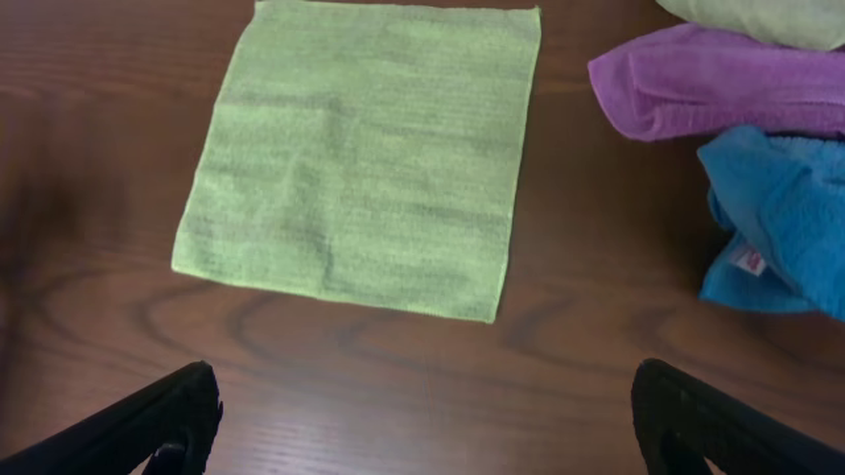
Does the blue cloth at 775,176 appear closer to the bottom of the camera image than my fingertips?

no

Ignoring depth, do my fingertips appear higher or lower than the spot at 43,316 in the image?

lower

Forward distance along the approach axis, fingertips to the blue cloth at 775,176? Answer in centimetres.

approximately 18.7 centimetres

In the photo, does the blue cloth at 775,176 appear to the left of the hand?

no

